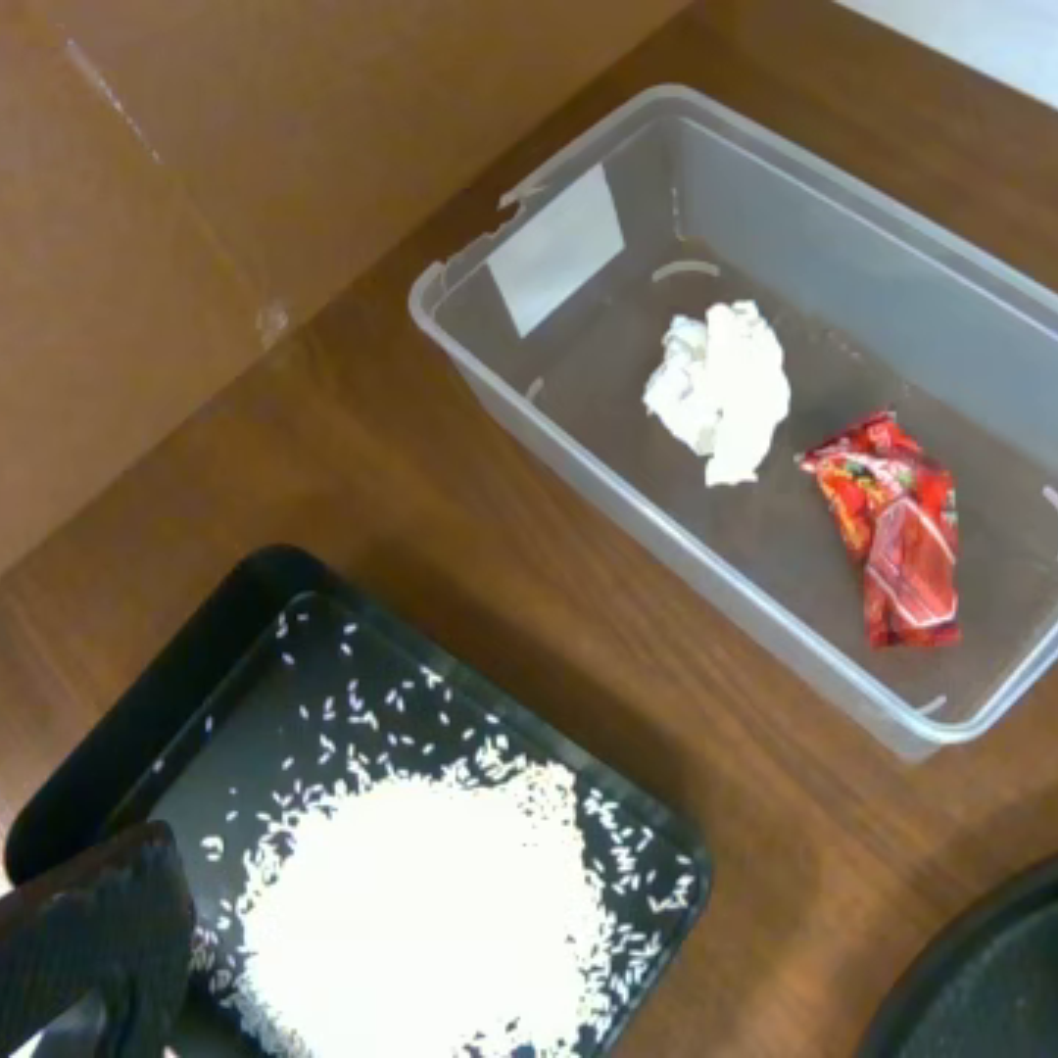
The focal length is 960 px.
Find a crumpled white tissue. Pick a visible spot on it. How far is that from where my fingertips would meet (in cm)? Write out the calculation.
Where the fingertips would meet: pixel (655, 869), depth ~ 9.5 cm
Crumpled white tissue: pixel (718, 383), depth ~ 47.1 cm
Ahead = object depth - fingertip depth = 47.1 - 9.5 = 37.6 cm
Right of the fingertips ~ 2.7 cm
Down from the fingertips ~ -10.7 cm
Total distance = sqrt(ahead**2 + right**2 + down**2) = sqrt(37.6**2 + 2.7**2 + (-10.7)**2) = 39.2 cm
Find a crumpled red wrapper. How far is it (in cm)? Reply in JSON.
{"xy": [886, 527], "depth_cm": 44.0}
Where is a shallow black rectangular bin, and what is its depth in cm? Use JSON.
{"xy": [130, 780], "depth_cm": 44.8}
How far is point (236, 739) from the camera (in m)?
0.458
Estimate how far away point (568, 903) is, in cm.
40.8
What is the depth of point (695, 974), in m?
0.396
